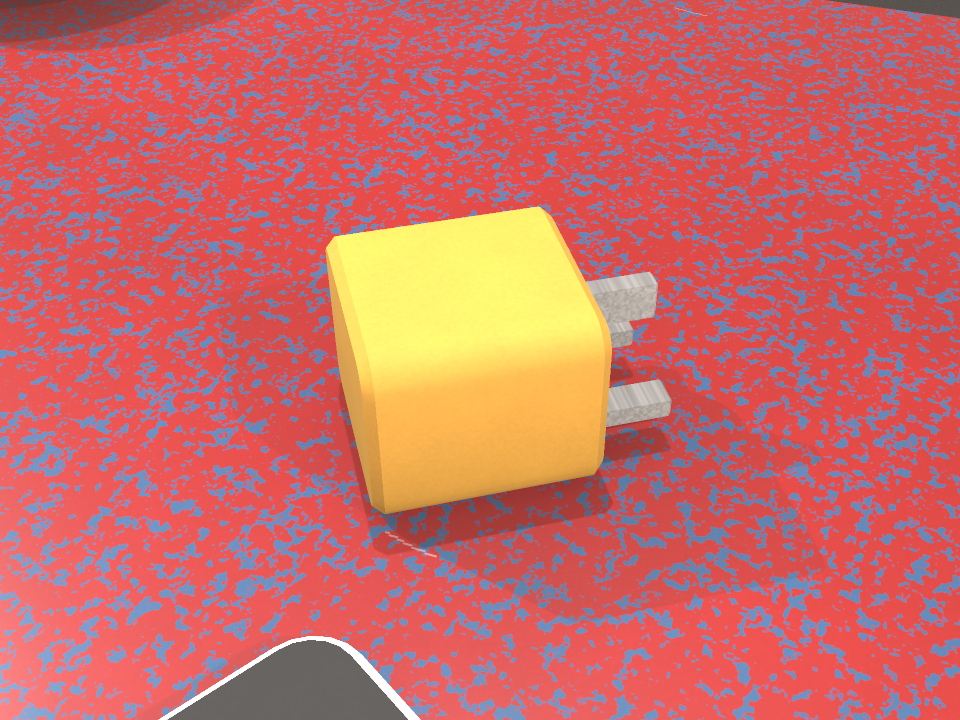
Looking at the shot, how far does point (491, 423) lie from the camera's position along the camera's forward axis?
0.213 m

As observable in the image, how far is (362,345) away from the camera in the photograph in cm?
20.5

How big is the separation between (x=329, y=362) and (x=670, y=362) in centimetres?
7.3

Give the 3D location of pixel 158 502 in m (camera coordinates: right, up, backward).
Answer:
(-0.061, -0.027, -0.230)

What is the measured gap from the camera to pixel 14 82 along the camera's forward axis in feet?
1.169

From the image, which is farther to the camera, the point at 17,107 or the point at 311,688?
the point at 17,107

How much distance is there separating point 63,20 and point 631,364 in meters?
0.236

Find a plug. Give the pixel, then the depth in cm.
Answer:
(480,356), 20.5 cm

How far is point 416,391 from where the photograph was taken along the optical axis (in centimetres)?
20.4

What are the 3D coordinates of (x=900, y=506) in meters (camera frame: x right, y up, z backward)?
(0.078, -0.027, -0.227)

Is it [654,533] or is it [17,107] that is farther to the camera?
[17,107]

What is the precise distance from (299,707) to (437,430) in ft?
0.171

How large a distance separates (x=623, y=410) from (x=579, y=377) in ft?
0.077

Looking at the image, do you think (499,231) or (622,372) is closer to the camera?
(499,231)

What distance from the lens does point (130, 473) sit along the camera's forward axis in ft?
0.772

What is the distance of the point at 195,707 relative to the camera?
186mm

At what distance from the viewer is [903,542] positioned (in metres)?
0.220

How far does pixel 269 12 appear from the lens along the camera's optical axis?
1.281 feet
